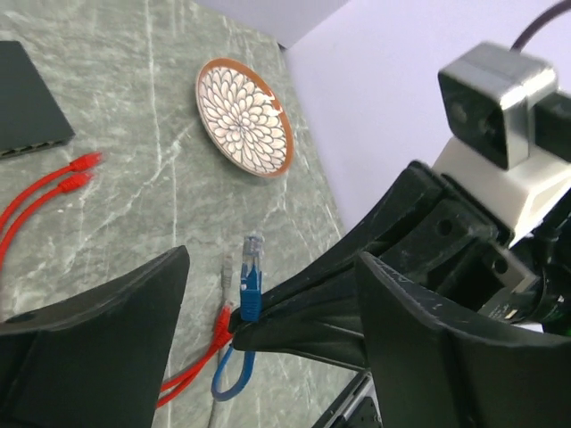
**Estimate the camera's range to pixel <132, 148>. Report lengths in millimetres. No need to be exact.**
approximately 417 mm

**Depth reading at pixel <424, 393>? Report lengths in millimetres. No need to be exact.**
approximately 75 mm

**Give me the depth of pixel <302, 227>. Report lengths in millimetres. No need to be exact.**
approximately 633 mm

**Tell me the distance between the camera and pixel <235, 143>. Report lengths in millimetres. No need to be exact.**
approximately 552 mm

**Camera distance of pixel <300, 288>? Report lengths in millimetres. No need to be exact.**
approximately 170 mm

